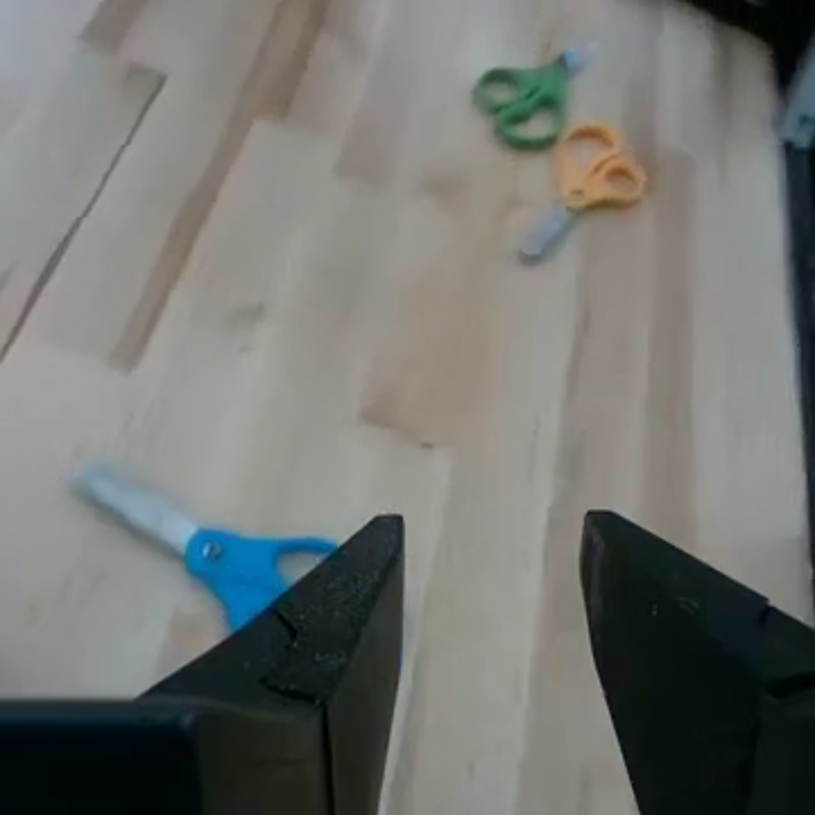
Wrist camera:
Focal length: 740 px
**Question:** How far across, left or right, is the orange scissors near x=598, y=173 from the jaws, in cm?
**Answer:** 8.5 centimeters to the right

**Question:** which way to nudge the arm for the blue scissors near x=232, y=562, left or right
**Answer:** left

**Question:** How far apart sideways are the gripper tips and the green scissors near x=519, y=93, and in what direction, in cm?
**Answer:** 4.2 centimeters to the right

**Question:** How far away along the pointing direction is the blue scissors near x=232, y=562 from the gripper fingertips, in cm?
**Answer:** 12.6 centimeters

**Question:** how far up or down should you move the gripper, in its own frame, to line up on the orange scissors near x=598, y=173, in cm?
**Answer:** 4.2 centimeters up

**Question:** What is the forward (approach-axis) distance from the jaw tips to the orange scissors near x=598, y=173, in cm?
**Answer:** 33.9 centimeters

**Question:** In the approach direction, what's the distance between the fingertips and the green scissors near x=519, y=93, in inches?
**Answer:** 14.4 inches

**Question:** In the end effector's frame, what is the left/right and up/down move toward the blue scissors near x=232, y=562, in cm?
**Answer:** 7.9 centimeters to the left; 8.0 centimeters down

